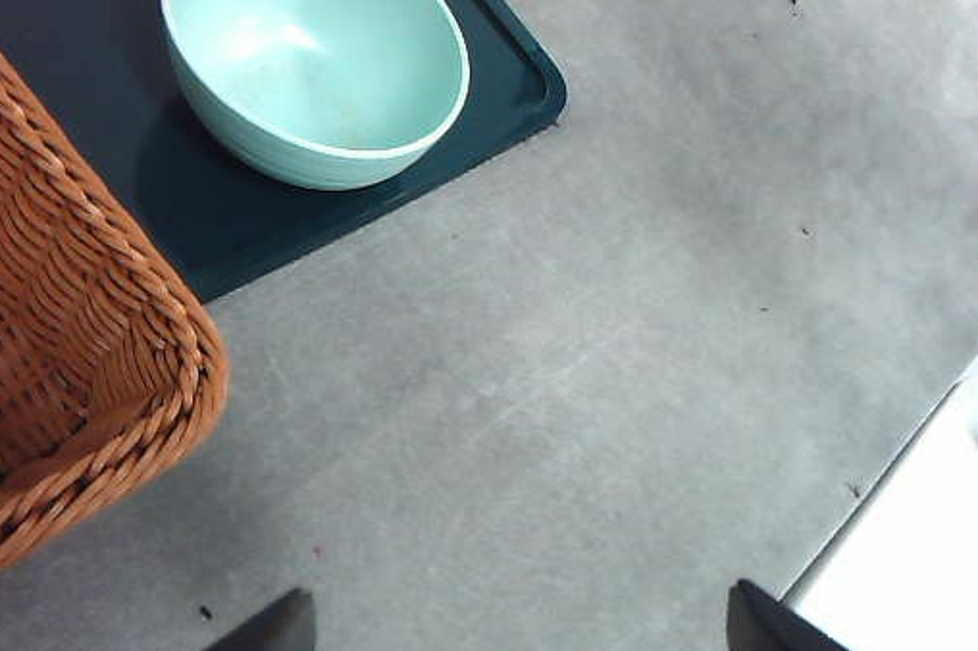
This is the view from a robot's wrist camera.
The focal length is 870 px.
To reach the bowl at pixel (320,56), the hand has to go left.
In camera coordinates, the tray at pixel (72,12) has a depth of thirty-six centimetres.
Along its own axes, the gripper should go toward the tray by nineteen centimetres left and nine centimetres up.
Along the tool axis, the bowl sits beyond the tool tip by thirty-three centimetres.
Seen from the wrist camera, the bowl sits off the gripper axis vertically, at eight centimetres up.
